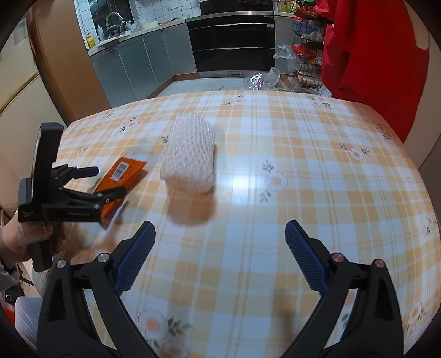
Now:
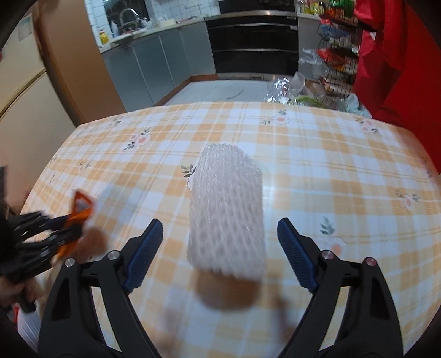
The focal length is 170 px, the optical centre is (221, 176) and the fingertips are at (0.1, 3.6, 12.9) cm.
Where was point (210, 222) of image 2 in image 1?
[174, 151]
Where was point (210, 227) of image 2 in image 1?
[174, 153]
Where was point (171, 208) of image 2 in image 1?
[153, 162]
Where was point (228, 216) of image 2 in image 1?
[185, 146]
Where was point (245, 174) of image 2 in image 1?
[201, 128]
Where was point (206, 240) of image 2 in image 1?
[171, 160]
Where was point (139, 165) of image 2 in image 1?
[130, 140]
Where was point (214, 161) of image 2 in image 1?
[180, 121]
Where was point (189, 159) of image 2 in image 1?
[167, 131]
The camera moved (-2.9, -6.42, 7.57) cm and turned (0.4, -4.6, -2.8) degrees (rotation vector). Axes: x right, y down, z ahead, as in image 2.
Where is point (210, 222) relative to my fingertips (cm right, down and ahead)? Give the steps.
Same point in image 1: (174, 151)
Lens distortion: small
With the camera's turn undone = (174, 151) rotated by (-0.4, 4.6, 2.8) degrees = (190, 151)
Shift in y = 151 − 222 = -71 px
Pixels from centre = 151 − 176 = -25 px
Depth = (focal length × move down − pixels from centre × move ahead) / shift = (170 × (-6.42) − (-25) × 7.57) / (-71) = (-1091.4 − (-189.25)) / (-71) = -902.15 / (-71) = 12.7 cm
Right of the camera ≈ -0.8 cm
Down from the camera ≈ 3.6 cm
From the fingertips = (right, down, depth) − fingertips = (-0.8, 3.6, 12.7) − (0.1, 3.6, 12.9) = (-0.9, 0.0, -0.2) cm
Between the fingers? yes
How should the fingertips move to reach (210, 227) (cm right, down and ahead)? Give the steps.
Same point in image 1: (174, 153)
Lens distortion: small
With the camera's turn undone = (174, 153) rotated by (-0.4, 4.6, 2.8) degrees = (190, 153)
Shift in y = 153 − 227 = -74 px
Pixels from centre = 153 − 176 = -23 px
Depth = (focal length × move down − pixels from centre × move ahead) / shift = (170 × (-6.42) − (-23) × 7.57) / (-74) = (-1091.4 − (-174.11)) / (-74) = -917.29 / (-74) = 12.4 cm
Right of the camera = (x − centre x) × depth / focal length = (210 − 221) × 12.4 / 170 = -0.8 cm
Down from the camera = (y − centre y) × depth / focal length = (227 − 176) × 12.4 / 170 = 3.7 cm
From the fingertips = (right, down, depth) − fingertips = (-0.8, 3.7, 12.4) − (0.1, 3.6, 12.9) = (-0.9, 0.1, -0.5) cm
Between the fingers? yes
